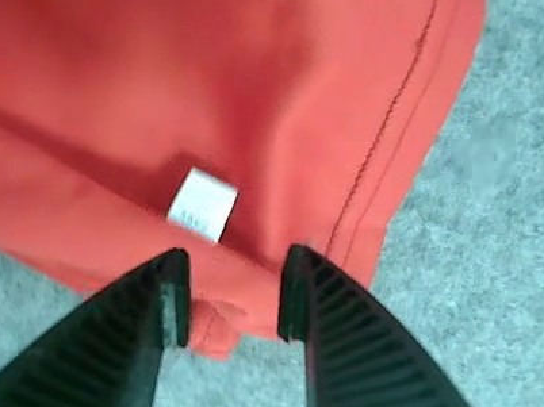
> Give me the depth of the red shirt at pixel <136, 39>. Measure in centimetres.
16.6 centimeters.
> The red shirt at pixel <136, 39> from the surface at <326, 52>, distance in centimetres?
5.3 centimeters.
> Depth of the small white tag at pixel <199, 203> from the viewer in centimetres?
18.0 centimeters.
> Tell me the distance from the camera to the surface at <326, 52>. Measure in centimetres.
16.5 centimeters.
> How far is the surface at <88, 387> from me, looking through this camera in centimetres?
8.9 centimeters.
> What distance is the surface at <114, 383> from the camera at in centimetres?
9.1 centimeters.
> Looking from the camera, how much further away is the surface at <417, 130> than the surface at <303, 265> in centimetres?
6.4 centimeters.
> The surface at <491, 365> is how far from the camera in centimetres?
21.8 centimeters.
